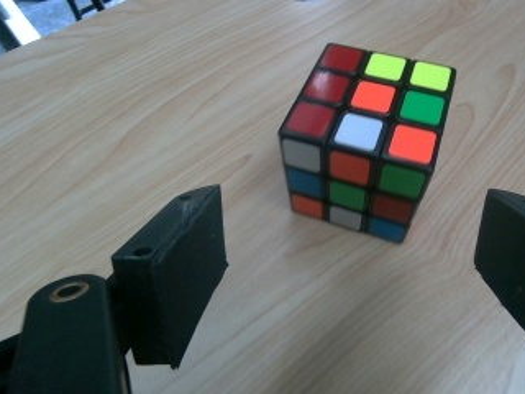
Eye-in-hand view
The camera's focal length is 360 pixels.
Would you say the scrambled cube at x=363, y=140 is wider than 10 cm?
No.
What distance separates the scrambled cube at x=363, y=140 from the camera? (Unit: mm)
125
